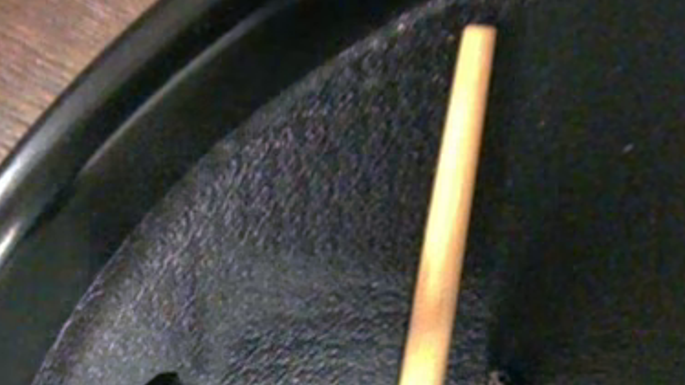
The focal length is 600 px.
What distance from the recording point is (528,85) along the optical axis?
0.091 meters

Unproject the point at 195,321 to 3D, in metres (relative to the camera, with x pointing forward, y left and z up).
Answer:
(0.104, 0.026, -0.023)

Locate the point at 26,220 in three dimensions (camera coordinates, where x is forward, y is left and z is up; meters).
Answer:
(0.090, 0.048, -0.004)

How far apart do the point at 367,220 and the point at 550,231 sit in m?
0.029

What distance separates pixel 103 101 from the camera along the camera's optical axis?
8.5 centimetres

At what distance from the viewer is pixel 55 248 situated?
0.318 ft

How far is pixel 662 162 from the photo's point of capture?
91mm

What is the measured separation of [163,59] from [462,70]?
0.044m

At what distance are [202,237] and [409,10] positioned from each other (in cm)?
5.0

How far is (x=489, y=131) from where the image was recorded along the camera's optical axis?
93mm

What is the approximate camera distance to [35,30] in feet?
0.328

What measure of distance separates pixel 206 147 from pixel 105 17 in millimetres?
28

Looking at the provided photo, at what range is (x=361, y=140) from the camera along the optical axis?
0.095 metres

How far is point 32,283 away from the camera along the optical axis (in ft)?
0.320

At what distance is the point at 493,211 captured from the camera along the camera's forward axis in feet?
0.312

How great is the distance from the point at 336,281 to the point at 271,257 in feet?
0.038

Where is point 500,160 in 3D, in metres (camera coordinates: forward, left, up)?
(0.093, -0.025, 0.005)
